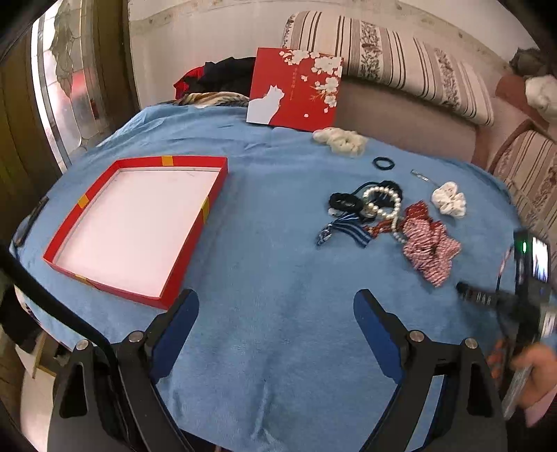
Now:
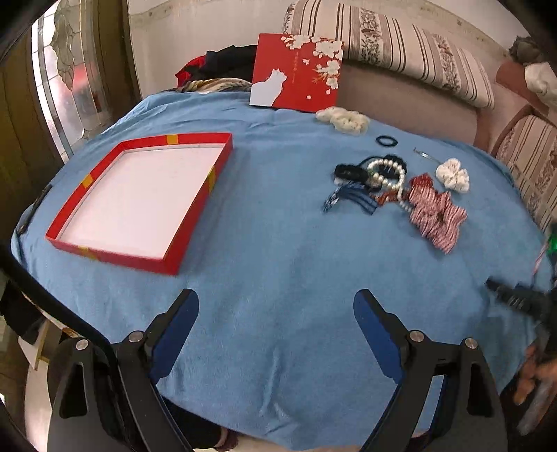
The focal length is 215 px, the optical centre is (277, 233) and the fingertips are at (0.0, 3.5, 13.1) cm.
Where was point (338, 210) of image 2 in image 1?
[331, 244]
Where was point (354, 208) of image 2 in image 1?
[348, 240]
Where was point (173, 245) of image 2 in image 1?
[170, 281]
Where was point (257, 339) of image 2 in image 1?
[250, 366]
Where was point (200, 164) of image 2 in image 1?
[195, 189]
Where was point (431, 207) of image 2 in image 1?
[425, 241]
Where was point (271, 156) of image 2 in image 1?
[268, 181]
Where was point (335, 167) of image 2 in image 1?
[330, 196]
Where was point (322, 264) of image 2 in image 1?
[316, 301]
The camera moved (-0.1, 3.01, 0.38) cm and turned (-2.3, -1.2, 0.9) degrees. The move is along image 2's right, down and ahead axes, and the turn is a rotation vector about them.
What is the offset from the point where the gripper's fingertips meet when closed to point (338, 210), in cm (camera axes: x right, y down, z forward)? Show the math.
In image 1: (331, 244)
Lens distortion: small
Corrected for the turn = (331, 244) rotated by (2.3, 1.2, -0.9) degrees = (336, 235)
Shift in y = 235 - 210 = 25 px
Pixels from centre = 235 - 233 = 2 px
Depth = (focal length · move down - pixels from centre · move ahead) / shift = (215 · 3.01 - 2 · 0.38) / 25 = (647.15 - 0.76) / 25 = 646.39 / 25 = 25.9 cm
Right of the camera ≈ 7.5 cm
Down from the camera ≈ -2.8 cm
Offset = (right, down, depth) - fingertips = (7.5, -2.8, 25.9) - (0.0, 3.5, 13.1) = (7.5, -6.3, 12.8) cm
Would closing now pinch that exact spot? no
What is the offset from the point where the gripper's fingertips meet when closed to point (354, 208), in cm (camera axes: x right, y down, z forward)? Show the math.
In image 1: (348, 240)
Lens distortion: too large to triangulate
Depth by eye ≈ 26.7 cm
Right of the camera ≈ 10.1 cm
Down from the camera ≈ -3.3 cm
Offset = (right, down, depth) - fingertips = (10.1, -3.3, 26.7) - (0.0, 3.5, 13.1) = (10.1, -6.8, 13.6) cm
Would closing now pinch that exact spot? no
